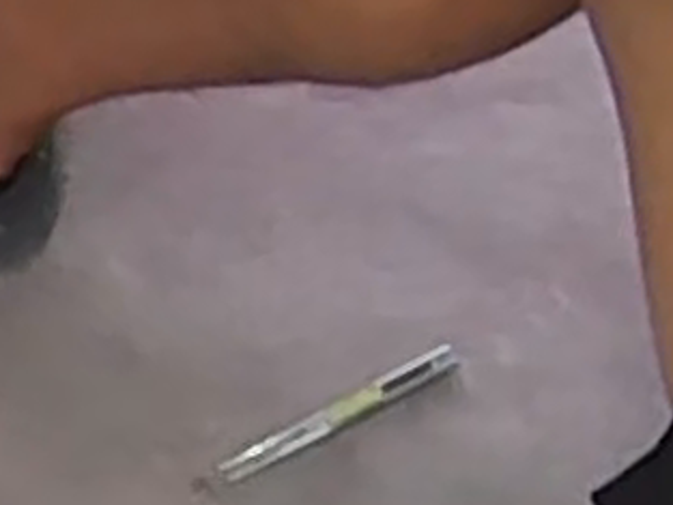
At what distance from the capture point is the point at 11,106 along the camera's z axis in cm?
80.4

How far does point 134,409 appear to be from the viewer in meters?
0.81

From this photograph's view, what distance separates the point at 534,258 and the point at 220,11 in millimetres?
221

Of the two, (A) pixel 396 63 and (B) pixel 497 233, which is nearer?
(A) pixel 396 63

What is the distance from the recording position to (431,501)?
77.7 cm

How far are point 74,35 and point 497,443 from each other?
0.894 feet

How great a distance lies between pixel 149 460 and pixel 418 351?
140 millimetres

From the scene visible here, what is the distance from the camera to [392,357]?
2.706ft

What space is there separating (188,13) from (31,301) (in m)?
0.18

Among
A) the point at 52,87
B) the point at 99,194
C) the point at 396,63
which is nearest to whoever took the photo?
the point at 396,63

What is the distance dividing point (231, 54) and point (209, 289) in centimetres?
14.7

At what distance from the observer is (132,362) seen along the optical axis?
82.4cm

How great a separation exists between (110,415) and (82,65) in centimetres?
16.7

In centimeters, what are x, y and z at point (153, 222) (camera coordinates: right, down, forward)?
(-9.4, -1.6, 87.0)

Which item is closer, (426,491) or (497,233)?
(426,491)

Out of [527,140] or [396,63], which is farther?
[527,140]

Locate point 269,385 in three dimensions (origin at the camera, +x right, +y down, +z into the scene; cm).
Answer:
(-3.2, 6.4, 81.9)

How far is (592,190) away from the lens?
0.89 m

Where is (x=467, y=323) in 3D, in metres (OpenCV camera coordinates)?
(0.064, 0.035, 0.832)

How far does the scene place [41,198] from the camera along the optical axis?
0.84 metres

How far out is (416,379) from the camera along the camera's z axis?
2.673ft

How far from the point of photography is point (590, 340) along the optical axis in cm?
82.9

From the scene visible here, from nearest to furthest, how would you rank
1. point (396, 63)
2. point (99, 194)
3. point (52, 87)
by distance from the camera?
point (396, 63)
point (52, 87)
point (99, 194)
